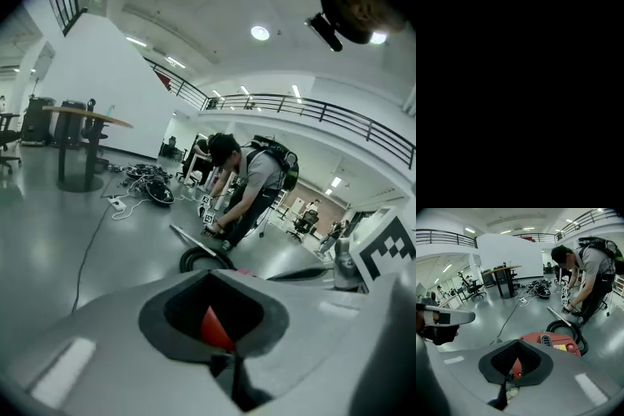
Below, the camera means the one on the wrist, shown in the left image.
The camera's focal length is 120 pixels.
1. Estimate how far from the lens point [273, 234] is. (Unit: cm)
About 196.9 centimeters
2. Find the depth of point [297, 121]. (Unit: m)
About 2.135 meters
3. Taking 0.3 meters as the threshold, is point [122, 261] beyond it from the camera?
Yes
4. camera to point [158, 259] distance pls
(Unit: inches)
About 28.5 inches
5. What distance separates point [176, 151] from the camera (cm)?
About 539.3 centimeters
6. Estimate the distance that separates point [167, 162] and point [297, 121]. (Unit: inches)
About 165.6 inches
